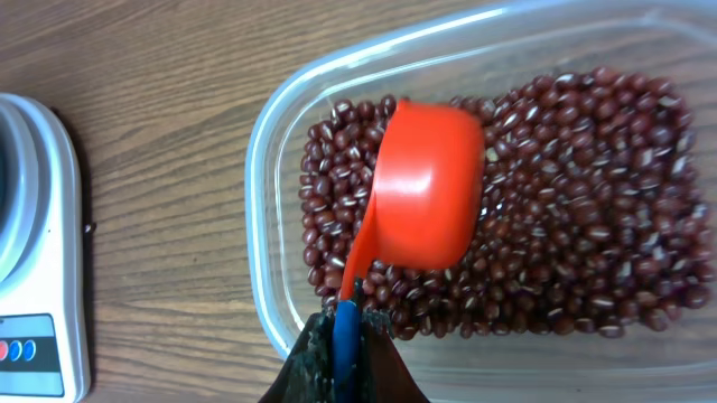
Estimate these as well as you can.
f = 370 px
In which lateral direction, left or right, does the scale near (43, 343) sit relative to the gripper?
Left!

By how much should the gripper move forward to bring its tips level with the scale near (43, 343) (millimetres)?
Something like 103 mm.

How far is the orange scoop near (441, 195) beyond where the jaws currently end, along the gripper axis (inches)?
1.3 in in the pointing direction.

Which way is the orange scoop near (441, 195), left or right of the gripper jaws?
For the orange scoop near (441, 195), it's right.

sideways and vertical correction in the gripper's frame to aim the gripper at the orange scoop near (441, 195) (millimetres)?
Move the gripper 27 mm to the right and 25 mm up.

